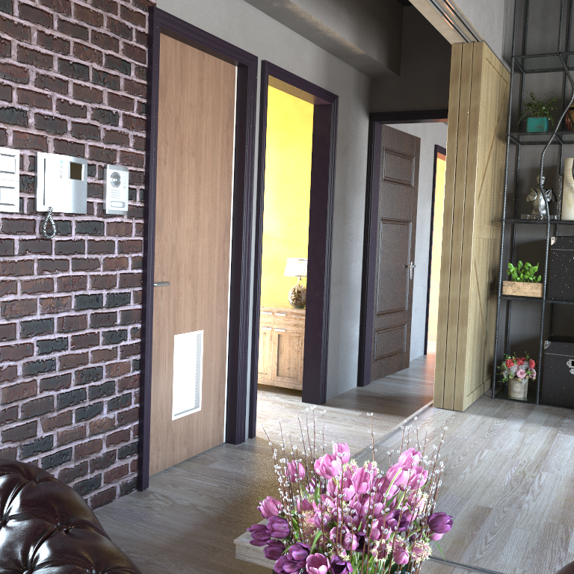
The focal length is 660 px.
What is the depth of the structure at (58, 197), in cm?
295.6
